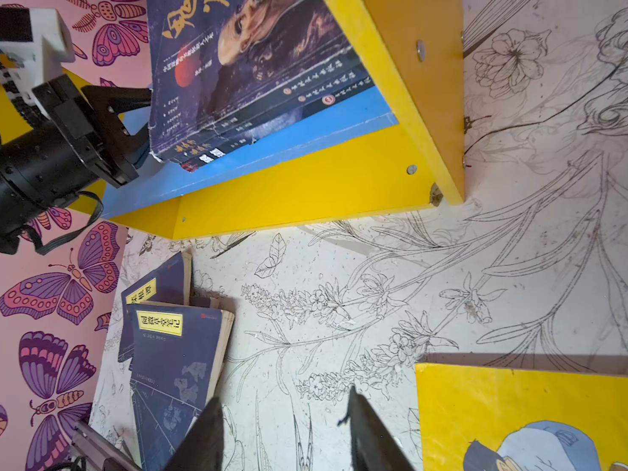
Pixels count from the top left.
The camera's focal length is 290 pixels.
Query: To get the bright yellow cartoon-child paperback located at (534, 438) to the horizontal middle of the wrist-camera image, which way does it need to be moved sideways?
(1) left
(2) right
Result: 1
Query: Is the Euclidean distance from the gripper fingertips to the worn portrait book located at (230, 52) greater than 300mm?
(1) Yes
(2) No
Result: 2
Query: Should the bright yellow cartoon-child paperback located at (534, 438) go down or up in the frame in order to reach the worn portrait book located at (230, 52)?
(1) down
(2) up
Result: 2
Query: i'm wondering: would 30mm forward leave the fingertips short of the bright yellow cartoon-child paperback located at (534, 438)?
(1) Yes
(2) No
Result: 1
